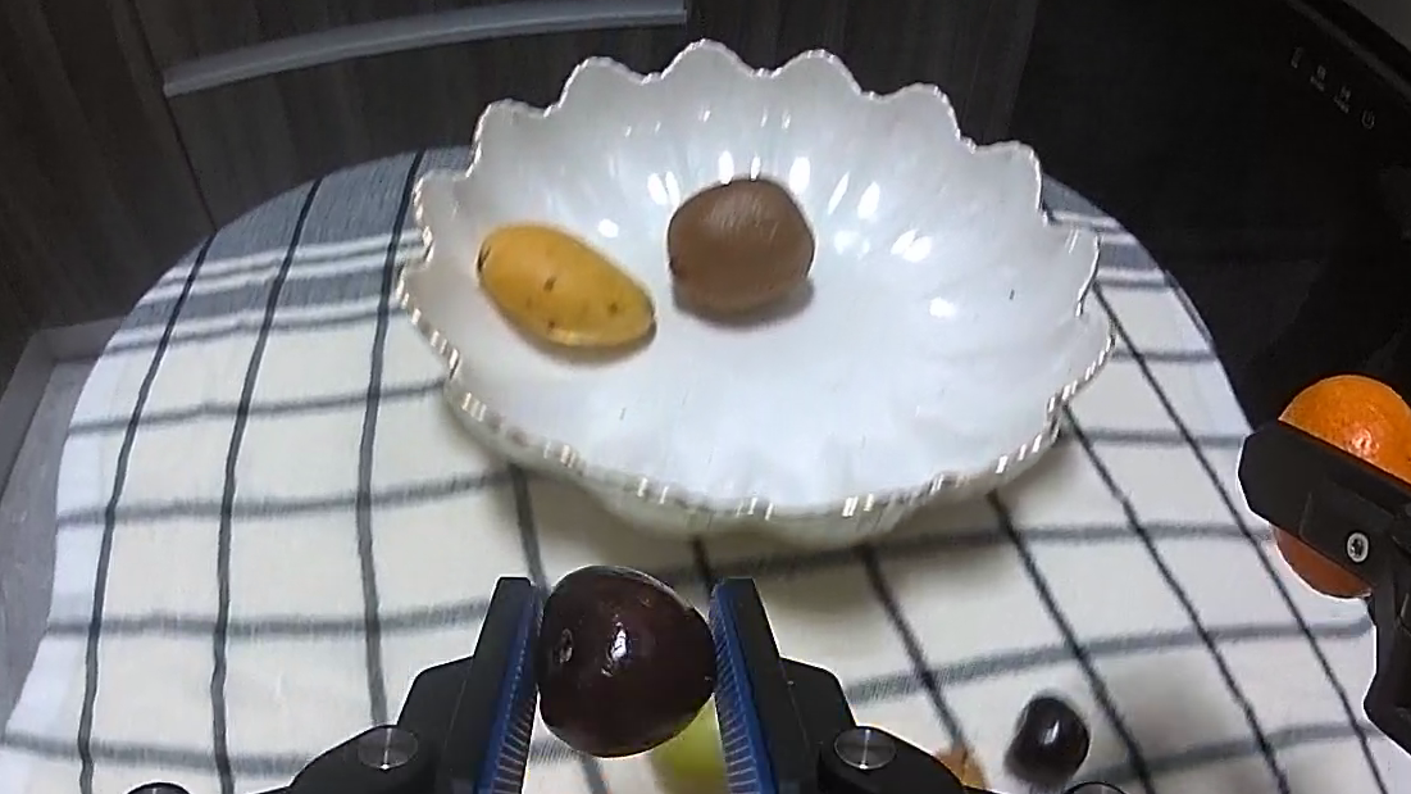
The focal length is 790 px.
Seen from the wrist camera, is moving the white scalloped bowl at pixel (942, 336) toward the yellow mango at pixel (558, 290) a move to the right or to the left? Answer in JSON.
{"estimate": "left"}
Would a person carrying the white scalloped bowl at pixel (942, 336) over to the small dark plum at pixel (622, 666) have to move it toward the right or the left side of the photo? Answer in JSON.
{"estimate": "left"}
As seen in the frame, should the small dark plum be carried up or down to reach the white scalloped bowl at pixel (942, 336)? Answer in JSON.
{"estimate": "up"}
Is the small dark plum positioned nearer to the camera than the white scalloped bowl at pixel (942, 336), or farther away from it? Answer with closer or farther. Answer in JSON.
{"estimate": "closer"}
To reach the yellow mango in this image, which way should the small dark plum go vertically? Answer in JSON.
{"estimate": "up"}
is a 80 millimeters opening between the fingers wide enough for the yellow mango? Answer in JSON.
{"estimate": true}
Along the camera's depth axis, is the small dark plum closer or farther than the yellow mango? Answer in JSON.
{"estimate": "closer"}
